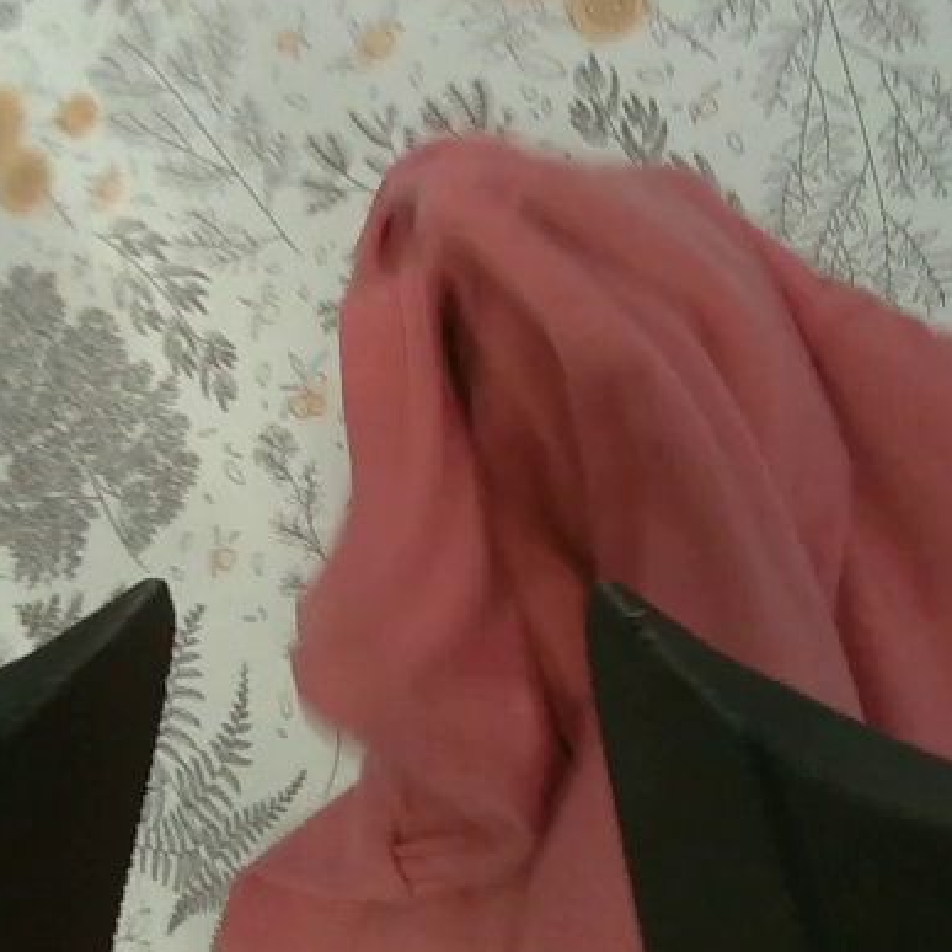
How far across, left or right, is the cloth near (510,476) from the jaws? right 4 centimeters
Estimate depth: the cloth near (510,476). roughly 27 centimeters
